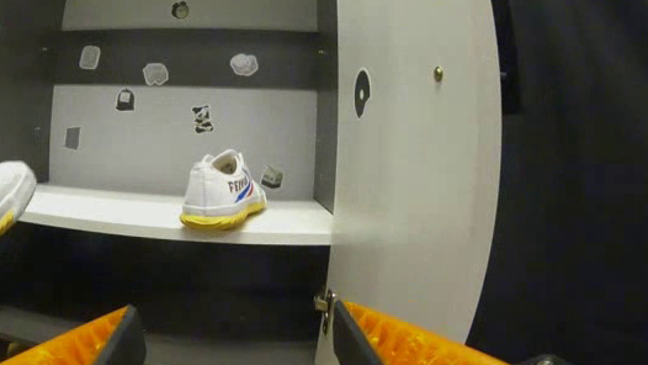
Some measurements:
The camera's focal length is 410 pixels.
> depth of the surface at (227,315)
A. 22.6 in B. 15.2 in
A. 22.6 in
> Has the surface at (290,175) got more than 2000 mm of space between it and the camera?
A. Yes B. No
B. No
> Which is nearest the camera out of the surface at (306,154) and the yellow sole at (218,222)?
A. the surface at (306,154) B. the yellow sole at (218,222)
B. the yellow sole at (218,222)
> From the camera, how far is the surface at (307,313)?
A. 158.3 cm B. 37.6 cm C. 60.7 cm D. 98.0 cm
C. 60.7 cm
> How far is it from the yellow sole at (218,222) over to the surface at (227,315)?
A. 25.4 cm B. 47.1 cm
A. 25.4 cm
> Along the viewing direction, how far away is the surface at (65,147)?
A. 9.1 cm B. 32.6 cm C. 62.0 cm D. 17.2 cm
C. 62.0 cm
